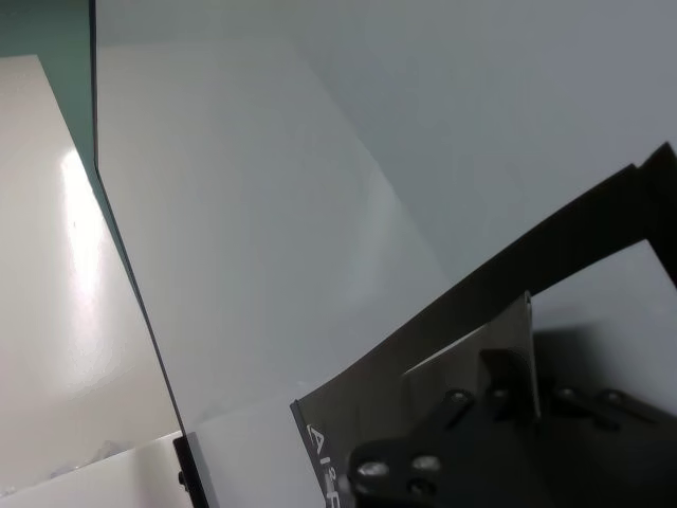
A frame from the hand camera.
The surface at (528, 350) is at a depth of 15.9 cm.
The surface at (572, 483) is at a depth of 11.1 cm.
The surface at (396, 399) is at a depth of 24.6 cm.
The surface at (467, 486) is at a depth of 11.1 cm.
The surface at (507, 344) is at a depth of 17.1 cm.
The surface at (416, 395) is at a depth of 23.1 cm.
